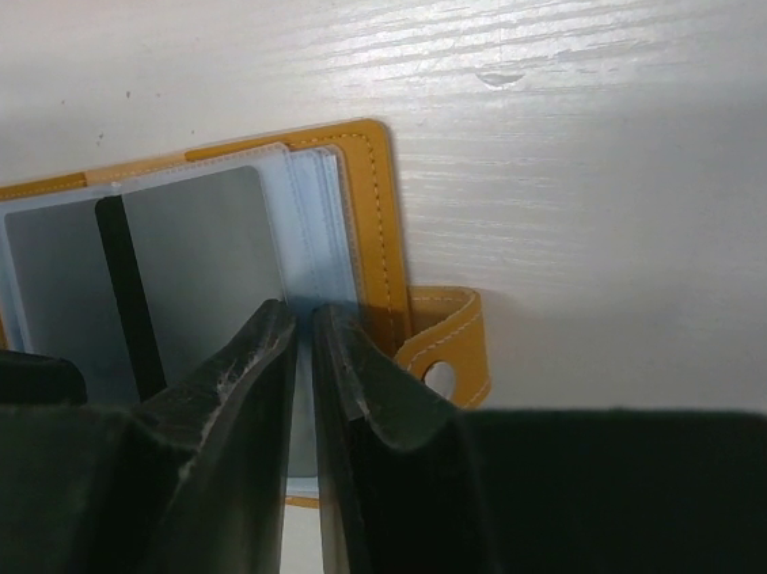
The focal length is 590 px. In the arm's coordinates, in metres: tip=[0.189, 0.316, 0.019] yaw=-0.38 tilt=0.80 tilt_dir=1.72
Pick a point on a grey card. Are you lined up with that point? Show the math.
Grey card: pixel (200, 217)
Going straight down, the gripper lands at: (312, 311)
Offset right in the picture ~ -0.036 m
Offset up in the picture ~ 0.022 m
Picture right, in the arm's axes = (cos(yaw), sin(yaw)) = (cos(-0.38), sin(-0.38)) = (0.929, -0.371)
Picture up, in the arm's axes = (-sin(yaw), cos(yaw)) = (0.371, 0.929)
Move = offset right * picture right + offset up * picture up = -0.036 * (0.929, -0.371) + 0.022 * (0.371, 0.929) = (-0.025, 0.034) m
New position = tip + move = (0.189, 0.316) + (-0.025, 0.034) = (0.164, 0.350) m
Distance to move = sqrt((-0.025)**2 + 0.034**2) = 0.042 m
Lined up (within 0.02 m)? 0.042 >= 0.02, so no
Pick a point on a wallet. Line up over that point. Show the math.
Wallet: pixel (136, 251)
Going straight down, the gripper lands at: (312, 311)
Offset right in the picture ~ -0.060 m
Offset up in the picture ~ 0.010 m
Picture right, in the arm's axes = (cos(yaw), sin(yaw)) = (cos(-0.38), sin(-0.38)) = (0.929, -0.371)
Picture up, in the arm's axes = (-sin(yaw), cos(yaw)) = (0.371, 0.929)
Move = offset right * picture right + offset up * picture up = -0.060 * (0.929, -0.371) + 0.010 * (0.371, 0.929) = (-0.052, 0.032) m
New position = tip + move = (0.189, 0.316) + (-0.052, 0.032) = (0.137, 0.348) m
Distance to move = sqrt((-0.052)**2 + 0.032**2) = 0.061 m
Already lined up (within 0.02 m)? 0.061 >= 0.02, so no
